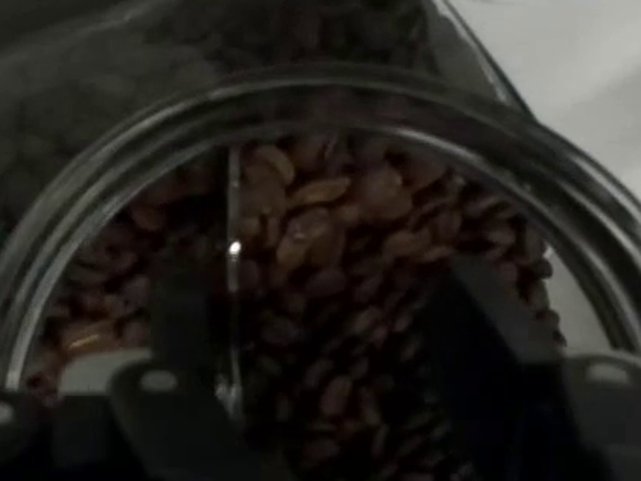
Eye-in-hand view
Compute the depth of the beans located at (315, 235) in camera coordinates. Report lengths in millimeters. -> 222 millimetres
